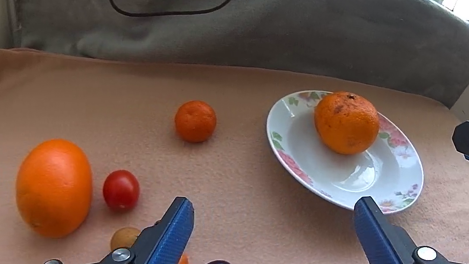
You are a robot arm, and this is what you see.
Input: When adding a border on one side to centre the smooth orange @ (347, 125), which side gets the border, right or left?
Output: right
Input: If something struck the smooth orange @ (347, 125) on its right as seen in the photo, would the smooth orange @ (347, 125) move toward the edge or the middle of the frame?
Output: the middle
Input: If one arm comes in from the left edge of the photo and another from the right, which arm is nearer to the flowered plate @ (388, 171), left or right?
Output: right
